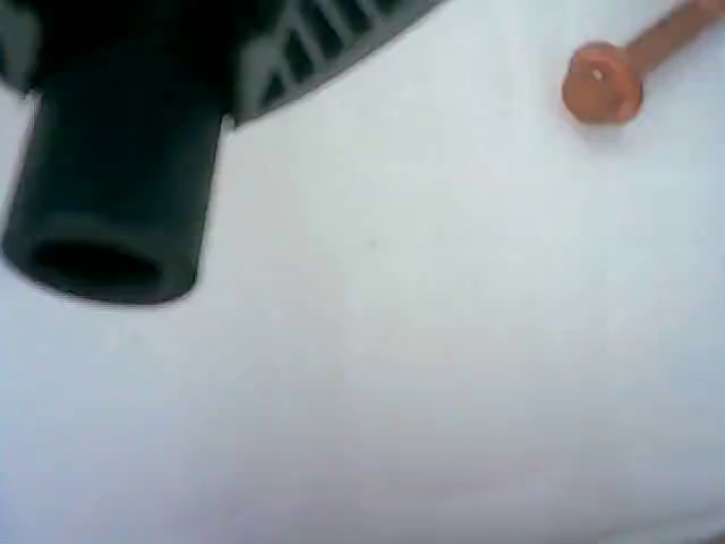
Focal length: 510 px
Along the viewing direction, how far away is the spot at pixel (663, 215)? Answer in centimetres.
20.0 centimetres
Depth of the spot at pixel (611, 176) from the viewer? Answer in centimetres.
20.2 centimetres
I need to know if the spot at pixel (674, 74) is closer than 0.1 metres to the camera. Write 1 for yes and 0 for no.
0
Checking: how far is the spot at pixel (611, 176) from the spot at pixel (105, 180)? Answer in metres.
0.192 metres
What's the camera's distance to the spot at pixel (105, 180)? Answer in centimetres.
6.4 centimetres
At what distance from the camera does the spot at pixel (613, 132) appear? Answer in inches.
7.9 inches
